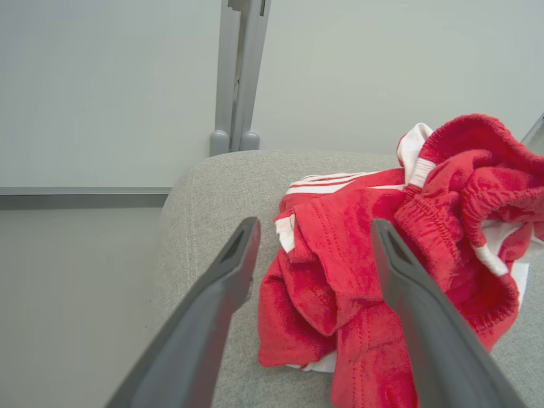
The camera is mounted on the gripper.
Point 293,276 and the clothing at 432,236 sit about 8 cm from each other.
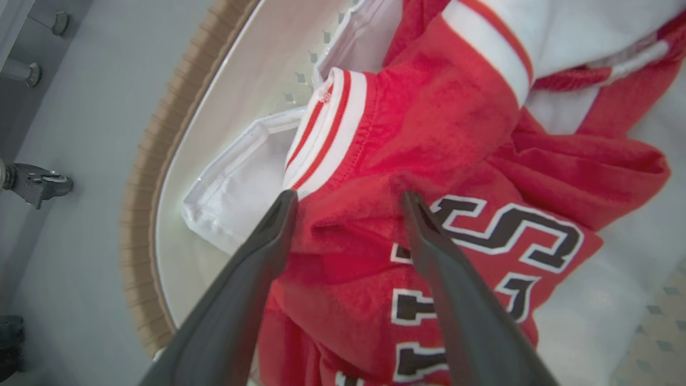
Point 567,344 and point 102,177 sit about 50 cm from each other.
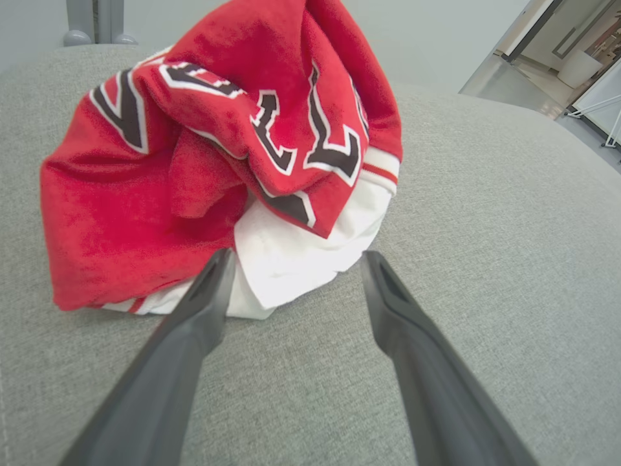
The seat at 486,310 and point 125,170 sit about 23 cm from each other.
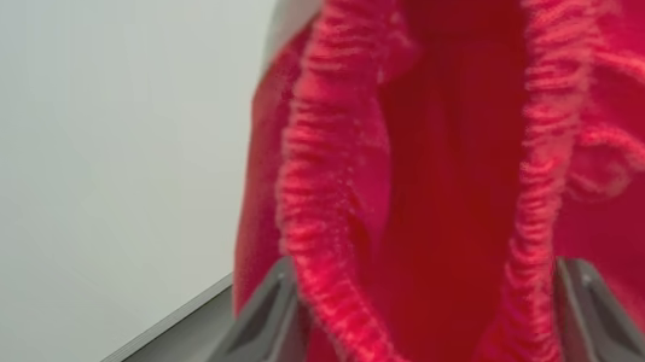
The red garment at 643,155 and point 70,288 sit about 63 cm from each other.
